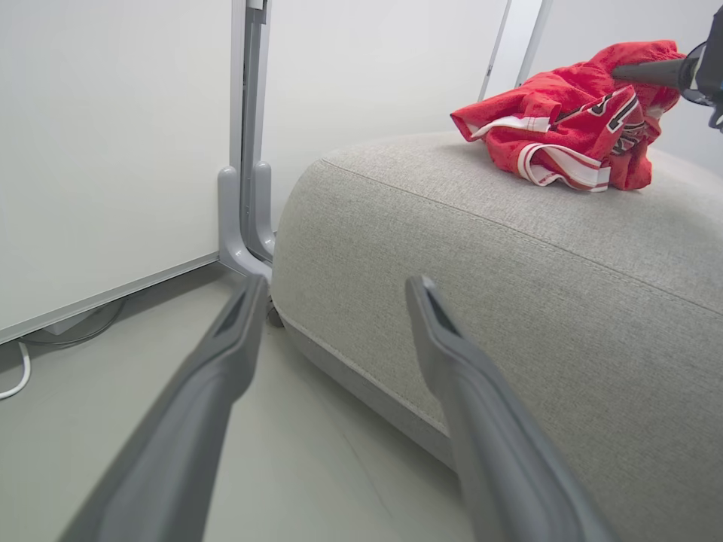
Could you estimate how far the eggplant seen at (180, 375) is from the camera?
I'd need a view that shows the eggplant, and this one doesn't.
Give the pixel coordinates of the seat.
(545, 317)
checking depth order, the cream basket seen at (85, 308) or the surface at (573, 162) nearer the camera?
There isn't a cream basket in this view.
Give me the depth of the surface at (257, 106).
About 61.9 cm.
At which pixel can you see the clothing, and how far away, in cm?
(568, 127), 34.0 cm
